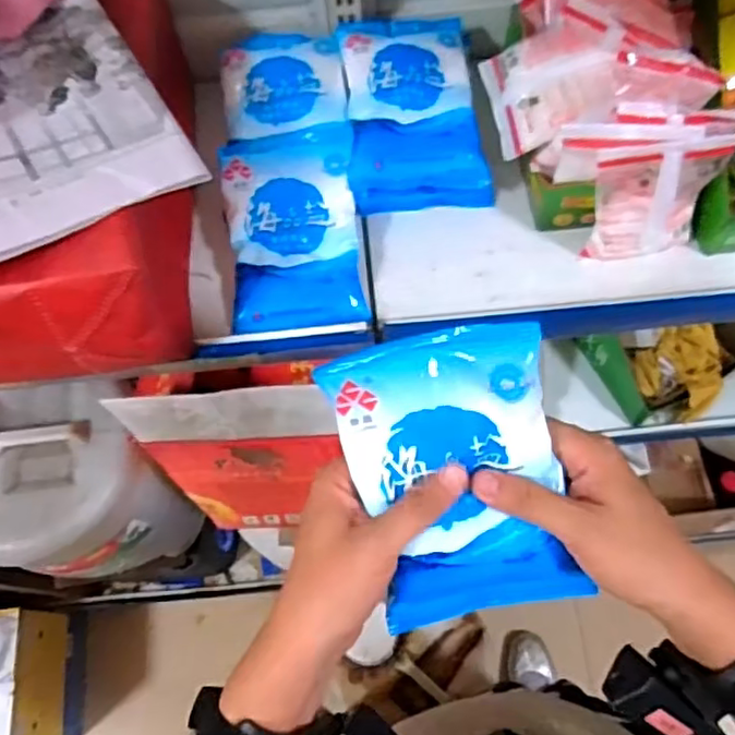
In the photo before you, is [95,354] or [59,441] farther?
[59,441]

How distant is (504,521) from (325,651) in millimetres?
113

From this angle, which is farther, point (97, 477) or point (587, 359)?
point (587, 359)

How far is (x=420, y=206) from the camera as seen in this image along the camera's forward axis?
1.981 feet

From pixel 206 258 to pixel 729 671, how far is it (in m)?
0.480

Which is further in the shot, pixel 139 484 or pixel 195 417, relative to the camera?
pixel 139 484

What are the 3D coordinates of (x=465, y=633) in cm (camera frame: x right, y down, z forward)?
(15.5, 42.0, 109.1)

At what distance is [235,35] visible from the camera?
644mm

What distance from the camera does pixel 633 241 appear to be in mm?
545

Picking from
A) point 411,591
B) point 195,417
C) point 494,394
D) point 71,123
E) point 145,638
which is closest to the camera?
point 494,394

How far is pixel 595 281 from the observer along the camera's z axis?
56.7 cm

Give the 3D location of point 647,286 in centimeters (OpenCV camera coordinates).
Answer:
(23.2, -6.7, 56.3)

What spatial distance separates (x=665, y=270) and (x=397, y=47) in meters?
0.297

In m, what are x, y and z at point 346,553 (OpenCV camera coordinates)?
(-0.011, 0.094, 0.349)

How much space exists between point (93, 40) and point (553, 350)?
2.183ft

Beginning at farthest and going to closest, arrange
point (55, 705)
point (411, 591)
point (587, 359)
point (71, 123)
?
point (55, 705) > point (587, 359) > point (71, 123) > point (411, 591)

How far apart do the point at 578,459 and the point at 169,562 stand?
2.976 ft

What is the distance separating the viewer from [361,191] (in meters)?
0.579

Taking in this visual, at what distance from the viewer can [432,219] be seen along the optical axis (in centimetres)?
61.0

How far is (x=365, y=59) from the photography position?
0.588m

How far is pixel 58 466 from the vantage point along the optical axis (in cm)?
79.7

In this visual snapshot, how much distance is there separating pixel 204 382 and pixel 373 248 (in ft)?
0.768

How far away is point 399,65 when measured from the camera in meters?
0.582
